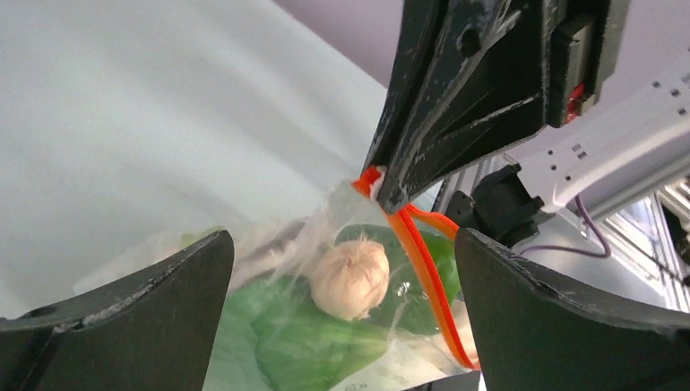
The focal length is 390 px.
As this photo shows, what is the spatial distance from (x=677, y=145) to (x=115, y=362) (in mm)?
834

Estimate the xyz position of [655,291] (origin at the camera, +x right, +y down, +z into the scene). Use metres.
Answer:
(0.606, 0.188, 0.744)

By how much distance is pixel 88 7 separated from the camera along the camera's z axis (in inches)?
19.35

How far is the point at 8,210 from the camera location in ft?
1.071

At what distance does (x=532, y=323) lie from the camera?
88mm

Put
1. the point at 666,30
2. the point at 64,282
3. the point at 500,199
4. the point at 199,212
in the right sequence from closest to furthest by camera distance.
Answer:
the point at 64,282, the point at 199,212, the point at 500,199, the point at 666,30

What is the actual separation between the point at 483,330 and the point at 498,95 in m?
0.094

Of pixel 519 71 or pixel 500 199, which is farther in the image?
pixel 500 199

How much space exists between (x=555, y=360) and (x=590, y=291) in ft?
0.061

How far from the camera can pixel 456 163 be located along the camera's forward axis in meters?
0.176

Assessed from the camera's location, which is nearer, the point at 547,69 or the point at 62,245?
the point at 547,69

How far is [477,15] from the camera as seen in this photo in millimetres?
121

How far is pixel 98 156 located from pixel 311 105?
299mm

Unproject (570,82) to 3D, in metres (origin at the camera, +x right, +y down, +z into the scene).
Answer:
(0.084, -0.042, 0.142)

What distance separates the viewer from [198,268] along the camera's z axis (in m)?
0.115

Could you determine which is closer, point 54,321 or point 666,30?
point 54,321

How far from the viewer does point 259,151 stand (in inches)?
19.31

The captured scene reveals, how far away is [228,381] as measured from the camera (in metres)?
0.321

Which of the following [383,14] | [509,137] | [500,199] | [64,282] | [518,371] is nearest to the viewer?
[518,371]

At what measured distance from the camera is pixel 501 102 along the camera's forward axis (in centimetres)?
15.9

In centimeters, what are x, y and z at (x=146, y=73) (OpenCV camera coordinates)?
(-24.7, -15.1, 47.6)

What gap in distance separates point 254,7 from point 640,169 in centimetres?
74.2

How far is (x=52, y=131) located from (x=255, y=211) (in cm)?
21.5
